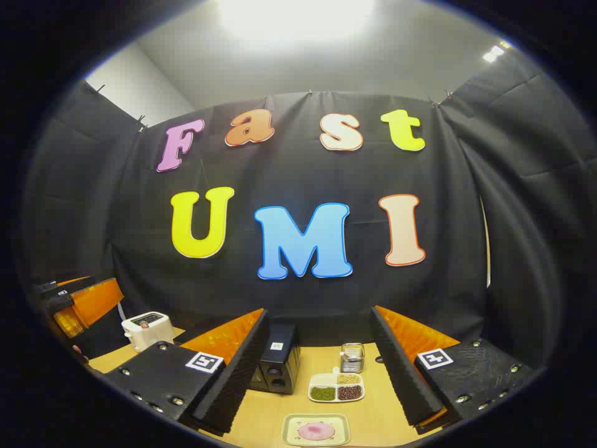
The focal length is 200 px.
**Estimate how far from the lens the surface at 178,119 is. A rough figure will do.**
884 mm

**Tell me how far into the scene the surface at 418,318 sits, measured from the camera. A rough figure will do.**
627 mm

**Does the gap between the lens and the surface at 277,319 exceed 1000 mm? Write 1 for yes and 0 for no.**
0

**Which is the more distant of the surface at 315,361 and the surface at 425,210?**
the surface at 425,210

